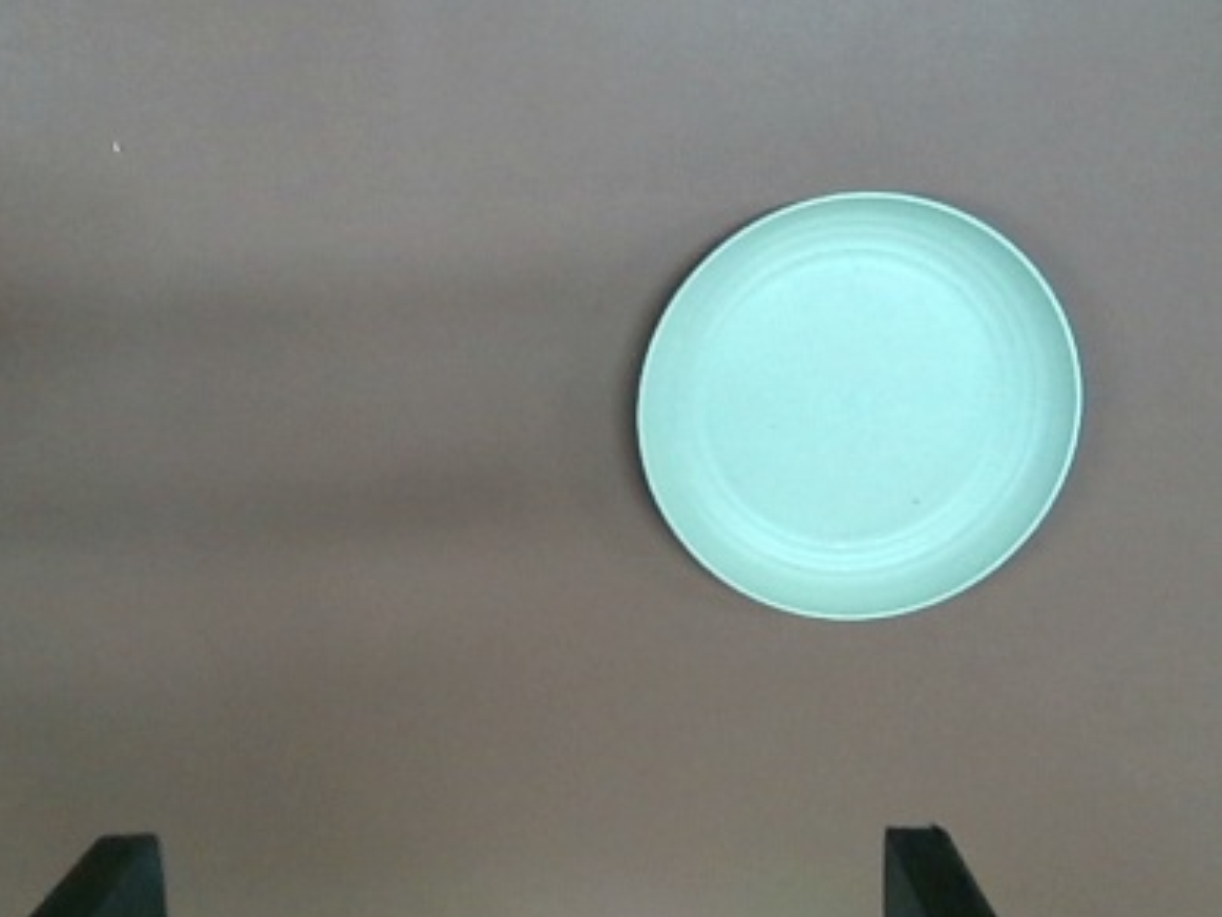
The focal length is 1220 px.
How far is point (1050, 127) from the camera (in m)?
0.604
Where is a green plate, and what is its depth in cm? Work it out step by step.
Location: (861, 379)
Opposite edges: (702, 564), (1016, 249)
Apparent size = sqrt((1016 - 702)^2 + (564 - 249)^2) = 445 px
True size ≈ 22.6 cm
Depth = focal length * true size / apparent size = 1220 * 22.6 / 445 = 62.0 cm
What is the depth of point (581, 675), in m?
0.689
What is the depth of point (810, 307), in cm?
62.6
